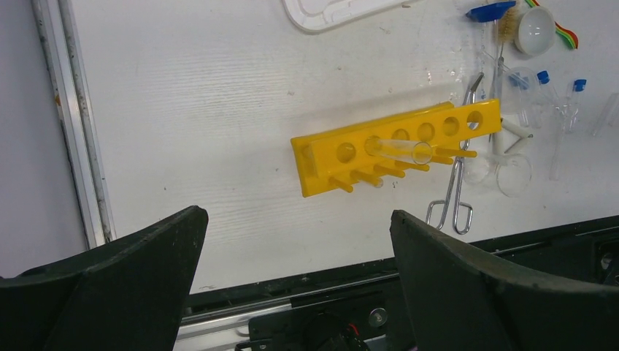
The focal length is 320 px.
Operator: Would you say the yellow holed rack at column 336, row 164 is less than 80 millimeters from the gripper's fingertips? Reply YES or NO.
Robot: NO
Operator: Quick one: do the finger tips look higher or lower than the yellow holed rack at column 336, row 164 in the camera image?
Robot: lower
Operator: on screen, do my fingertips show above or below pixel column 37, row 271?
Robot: above
